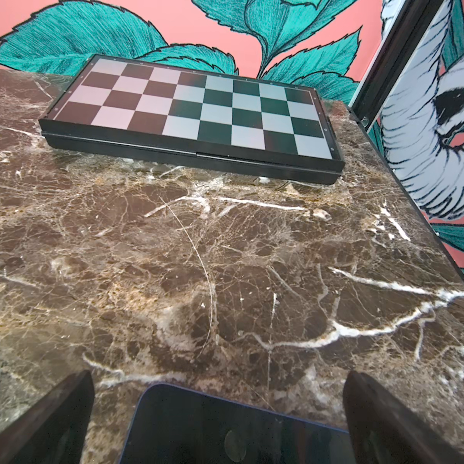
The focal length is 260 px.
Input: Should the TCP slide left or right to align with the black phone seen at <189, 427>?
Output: left
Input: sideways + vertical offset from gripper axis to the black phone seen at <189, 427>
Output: 1.4 cm to the left, 5.3 cm down
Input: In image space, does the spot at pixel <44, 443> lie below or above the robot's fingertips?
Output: below
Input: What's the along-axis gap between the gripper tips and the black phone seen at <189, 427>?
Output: about 1.6 cm
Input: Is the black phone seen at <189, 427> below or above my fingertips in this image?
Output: below
